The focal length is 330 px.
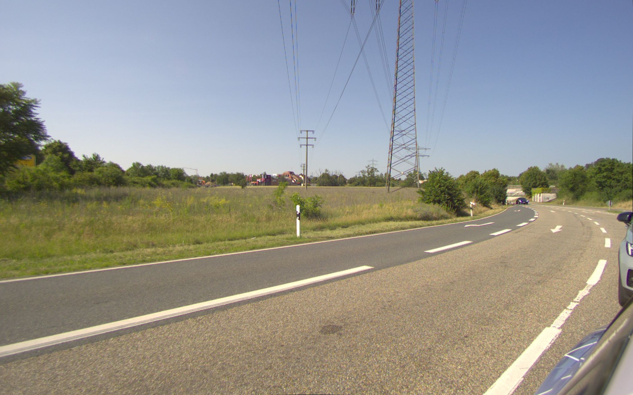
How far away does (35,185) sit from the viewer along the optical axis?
103 feet

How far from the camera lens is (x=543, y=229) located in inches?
579

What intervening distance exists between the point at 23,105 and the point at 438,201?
35650mm

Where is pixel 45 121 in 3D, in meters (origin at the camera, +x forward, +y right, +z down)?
(27.56, -22.51, -5.82)

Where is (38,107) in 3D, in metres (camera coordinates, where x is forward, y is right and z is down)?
(26.98, -22.60, -6.86)

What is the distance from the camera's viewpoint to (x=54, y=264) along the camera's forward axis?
7002 mm

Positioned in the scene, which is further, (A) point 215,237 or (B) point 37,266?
(A) point 215,237

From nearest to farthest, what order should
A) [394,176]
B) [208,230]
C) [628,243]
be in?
[628,243] < [208,230] < [394,176]

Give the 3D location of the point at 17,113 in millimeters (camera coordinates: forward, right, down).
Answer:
(25118, -22615, -5974)

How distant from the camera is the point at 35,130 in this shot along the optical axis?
990 inches

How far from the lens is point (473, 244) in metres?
10.1

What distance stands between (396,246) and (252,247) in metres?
4.23

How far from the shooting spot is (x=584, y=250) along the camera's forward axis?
897cm

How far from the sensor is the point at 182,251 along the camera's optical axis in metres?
8.56

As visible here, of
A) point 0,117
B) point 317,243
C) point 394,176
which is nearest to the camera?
point 317,243

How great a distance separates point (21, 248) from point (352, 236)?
9391mm

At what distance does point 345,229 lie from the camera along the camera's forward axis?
46.1 ft

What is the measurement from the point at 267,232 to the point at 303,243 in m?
2.61

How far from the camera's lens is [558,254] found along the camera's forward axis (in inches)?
334

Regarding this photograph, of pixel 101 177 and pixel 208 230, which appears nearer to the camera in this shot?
pixel 208 230

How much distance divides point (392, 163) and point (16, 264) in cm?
6159

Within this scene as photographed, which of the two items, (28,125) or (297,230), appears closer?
(297,230)

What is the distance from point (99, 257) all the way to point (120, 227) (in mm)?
4316
